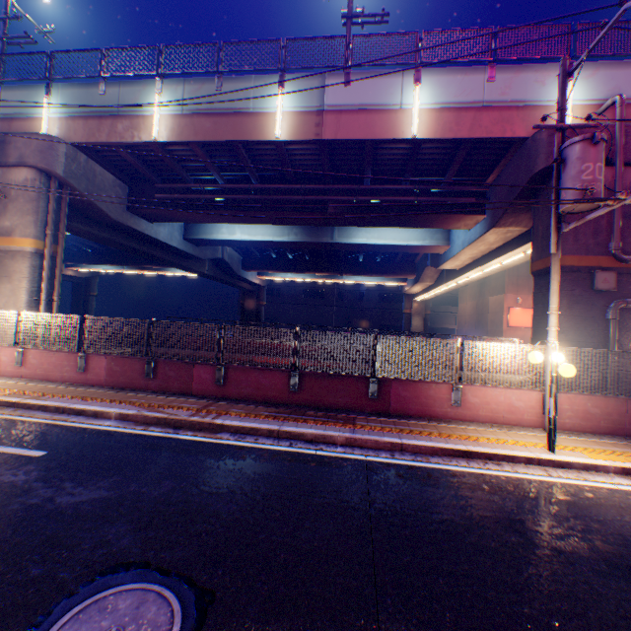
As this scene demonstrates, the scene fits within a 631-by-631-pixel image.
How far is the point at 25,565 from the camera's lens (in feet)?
10.6

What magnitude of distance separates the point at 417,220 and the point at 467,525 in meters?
13.7

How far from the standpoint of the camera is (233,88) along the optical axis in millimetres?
12266

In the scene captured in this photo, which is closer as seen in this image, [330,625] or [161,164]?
[330,625]

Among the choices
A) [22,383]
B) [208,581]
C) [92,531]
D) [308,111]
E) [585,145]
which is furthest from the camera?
[308,111]

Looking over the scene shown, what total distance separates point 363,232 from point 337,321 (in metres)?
33.9

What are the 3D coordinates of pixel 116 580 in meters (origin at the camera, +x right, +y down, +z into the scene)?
(-1.97, 2.62, 3.13)

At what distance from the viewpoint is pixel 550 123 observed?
10797mm

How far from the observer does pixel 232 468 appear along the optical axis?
5609 mm

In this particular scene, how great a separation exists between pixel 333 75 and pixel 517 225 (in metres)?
9.37

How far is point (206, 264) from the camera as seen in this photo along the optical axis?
2836 cm

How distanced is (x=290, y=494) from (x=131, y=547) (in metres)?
2.15

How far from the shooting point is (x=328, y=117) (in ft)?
38.7

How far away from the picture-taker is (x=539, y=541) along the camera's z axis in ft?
13.6

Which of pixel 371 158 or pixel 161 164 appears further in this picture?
pixel 161 164

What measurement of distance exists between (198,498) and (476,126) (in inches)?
533

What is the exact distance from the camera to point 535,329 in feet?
35.6

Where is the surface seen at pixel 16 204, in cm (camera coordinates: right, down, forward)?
(-1183, -438, 1247)

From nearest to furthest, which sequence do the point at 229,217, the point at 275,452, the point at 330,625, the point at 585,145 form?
the point at 330,625
the point at 275,452
the point at 585,145
the point at 229,217

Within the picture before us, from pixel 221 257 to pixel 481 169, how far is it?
2139cm

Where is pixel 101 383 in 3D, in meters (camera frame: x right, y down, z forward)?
(-6.90, 2.17, 10.15)

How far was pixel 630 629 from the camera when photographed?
2941mm

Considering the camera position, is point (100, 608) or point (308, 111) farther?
point (308, 111)
